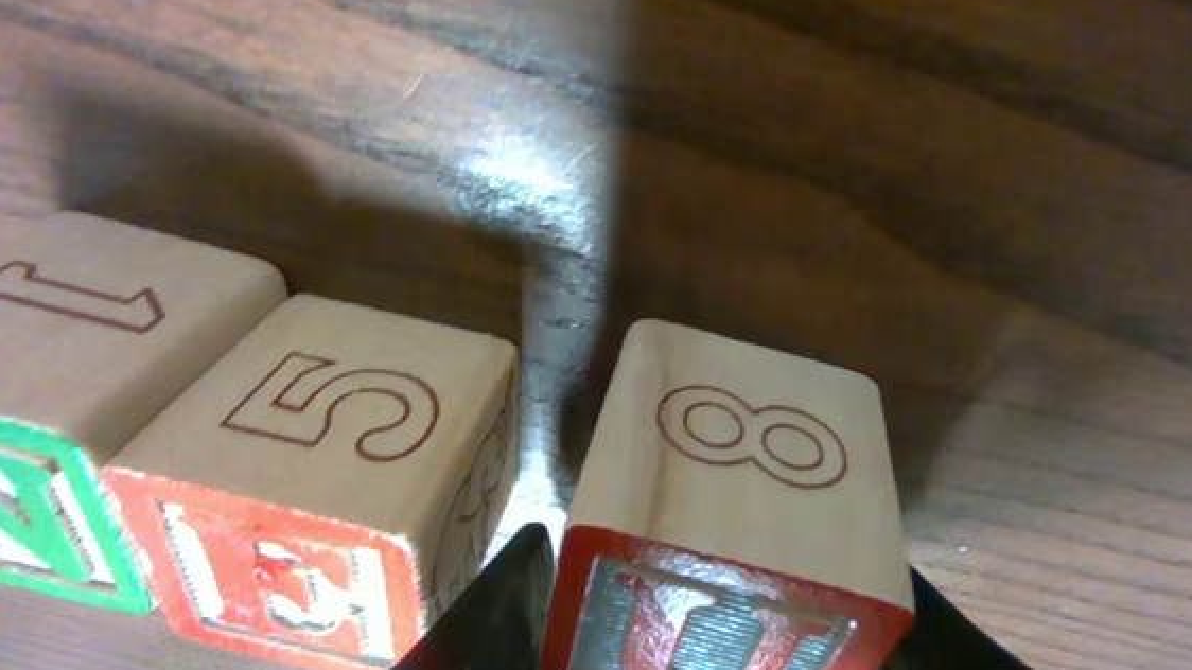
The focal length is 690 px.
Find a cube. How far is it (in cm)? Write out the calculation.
Location: (732, 596)
Endpoints: (573, 499), (909, 583)
Apparent span = √((909 − 573)² + (583 − 499)²) = 346 px
Real span ≈ 3.1 cm
Distance = focal length × real span / apparent span = 690 × 3.1 / 346 = 6.2 cm
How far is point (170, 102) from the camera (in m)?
0.074
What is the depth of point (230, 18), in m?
0.068
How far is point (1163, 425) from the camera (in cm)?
7.9
